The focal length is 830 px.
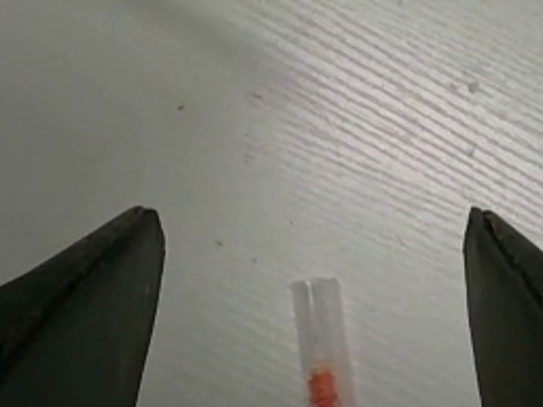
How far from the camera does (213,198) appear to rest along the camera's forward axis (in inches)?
11.43

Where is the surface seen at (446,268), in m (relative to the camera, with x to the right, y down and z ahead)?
(0.058, 0.021, 0.272)

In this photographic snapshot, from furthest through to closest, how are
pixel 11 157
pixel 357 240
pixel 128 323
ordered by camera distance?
1. pixel 11 157
2. pixel 357 240
3. pixel 128 323

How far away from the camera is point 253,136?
0.953ft

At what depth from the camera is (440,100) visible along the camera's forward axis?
0.916 ft

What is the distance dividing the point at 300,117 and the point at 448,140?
0.052m

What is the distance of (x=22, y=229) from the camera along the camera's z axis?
0.992 ft

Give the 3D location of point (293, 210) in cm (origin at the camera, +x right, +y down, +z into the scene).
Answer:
(0.8, 0.2, 28.4)

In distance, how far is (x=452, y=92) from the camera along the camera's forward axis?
0.914 ft

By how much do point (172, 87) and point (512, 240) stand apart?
19.5cm

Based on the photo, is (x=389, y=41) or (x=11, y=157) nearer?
(x=389, y=41)

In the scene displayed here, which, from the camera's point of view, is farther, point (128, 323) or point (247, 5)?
point (247, 5)

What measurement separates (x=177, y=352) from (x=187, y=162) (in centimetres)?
6.5

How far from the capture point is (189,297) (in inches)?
11.32

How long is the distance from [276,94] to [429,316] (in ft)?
0.303

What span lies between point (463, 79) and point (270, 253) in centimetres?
8.9

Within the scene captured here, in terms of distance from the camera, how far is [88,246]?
123 millimetres

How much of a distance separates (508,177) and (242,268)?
3.70 inches

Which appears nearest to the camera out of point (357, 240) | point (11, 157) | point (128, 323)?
point (128, 323)

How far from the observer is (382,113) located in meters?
0.283

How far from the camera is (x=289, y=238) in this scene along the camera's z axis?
28.4 centimetres

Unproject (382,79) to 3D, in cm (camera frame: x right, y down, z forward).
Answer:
(3.9, -4.3, 28.4)
